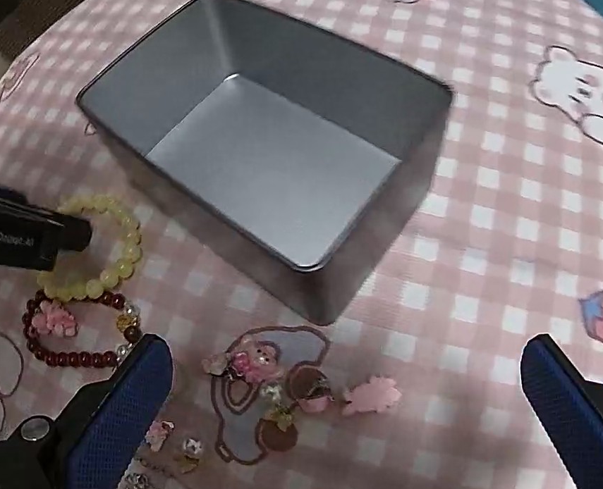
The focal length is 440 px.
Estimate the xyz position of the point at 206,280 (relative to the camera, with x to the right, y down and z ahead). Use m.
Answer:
(-0.045, 0.017, 0.204)

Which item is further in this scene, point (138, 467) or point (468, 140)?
point (468, 140)

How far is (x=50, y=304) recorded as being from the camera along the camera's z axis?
206 mm

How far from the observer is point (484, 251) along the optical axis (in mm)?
193

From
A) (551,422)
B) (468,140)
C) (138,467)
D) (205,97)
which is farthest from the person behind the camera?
(205,97)

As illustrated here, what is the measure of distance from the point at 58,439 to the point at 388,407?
5.26 inches

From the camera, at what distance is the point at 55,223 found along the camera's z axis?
5.87 inches

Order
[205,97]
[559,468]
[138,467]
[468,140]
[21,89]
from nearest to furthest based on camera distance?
[559,468] < [138,467] < [468,140] < [205,97] < [21,89]

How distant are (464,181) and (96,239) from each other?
197 millimetres

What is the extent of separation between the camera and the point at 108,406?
86mm

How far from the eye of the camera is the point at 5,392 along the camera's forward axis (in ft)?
0.623

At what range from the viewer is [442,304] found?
186mm

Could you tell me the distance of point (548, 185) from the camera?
0.203 metres

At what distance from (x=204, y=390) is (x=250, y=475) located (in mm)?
43

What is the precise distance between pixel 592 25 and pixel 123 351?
0.385 metres

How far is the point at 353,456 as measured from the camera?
16.5 cm

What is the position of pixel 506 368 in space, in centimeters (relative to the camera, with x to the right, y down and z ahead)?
(8.8, 5.6, 17.0)

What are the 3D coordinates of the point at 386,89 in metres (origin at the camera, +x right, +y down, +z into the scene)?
(0.036, -0.067, 0.177)

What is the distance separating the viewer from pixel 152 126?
9.02 inches

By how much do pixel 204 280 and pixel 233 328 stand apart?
1.11 inches

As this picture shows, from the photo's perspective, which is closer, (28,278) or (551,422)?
(551,422)

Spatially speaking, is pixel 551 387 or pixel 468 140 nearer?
pixel 551 387

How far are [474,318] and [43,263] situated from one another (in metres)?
0.180
